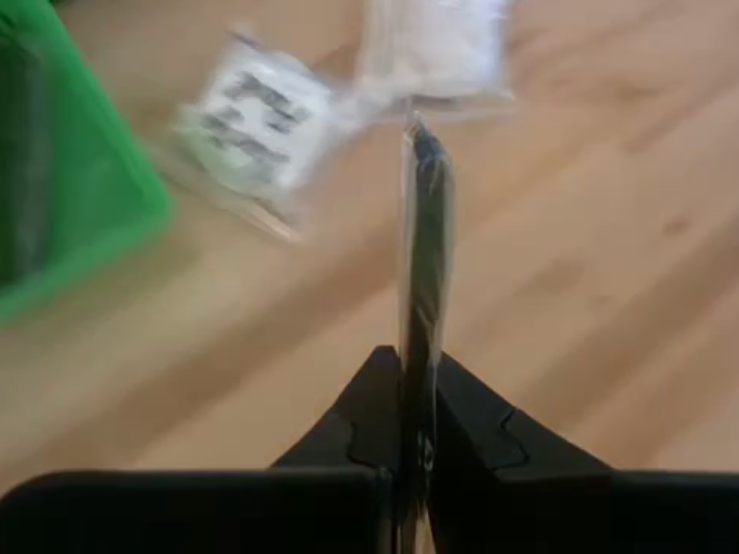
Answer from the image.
the depth at point (22,423), in cm? Round it.
The depth is 23 centimeters.
Taking depth into account, what's the distance between point (40,230) and point (498,288), in cm? Round it.
Estimated: 25 centimeters.
If I'm looking through this camera, how far away is point (97,296), in cm? Round it.
I'd estimate 25 centimeters.
ok so point (498,288) and point (248,448), which one is further away from the camera in this shot
Point (498,288) is further away.
In three-dimensional space, how far apart are point (97,296) and point (407,93), in cm? Round it.
Around 20 centimeters, point to point.
